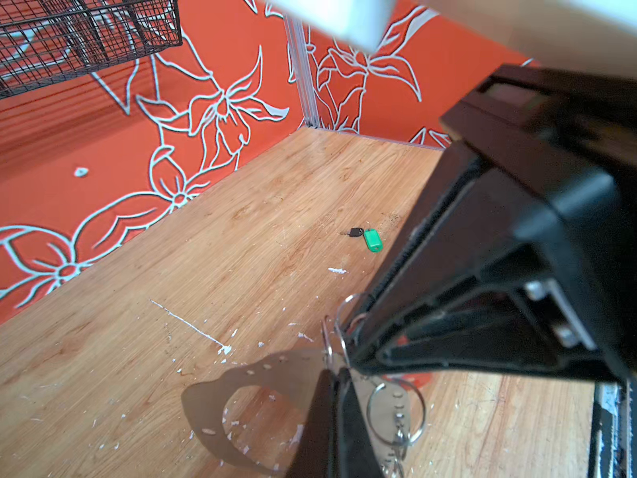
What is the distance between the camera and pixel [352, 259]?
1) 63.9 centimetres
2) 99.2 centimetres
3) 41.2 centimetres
3
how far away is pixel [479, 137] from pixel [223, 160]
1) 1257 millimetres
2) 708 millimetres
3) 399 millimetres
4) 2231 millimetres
2
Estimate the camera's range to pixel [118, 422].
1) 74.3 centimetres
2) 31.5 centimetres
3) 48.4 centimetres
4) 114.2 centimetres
2
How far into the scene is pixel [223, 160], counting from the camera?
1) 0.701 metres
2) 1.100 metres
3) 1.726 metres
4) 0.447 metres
1
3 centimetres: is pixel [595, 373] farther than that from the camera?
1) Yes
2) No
1
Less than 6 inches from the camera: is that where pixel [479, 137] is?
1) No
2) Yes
2
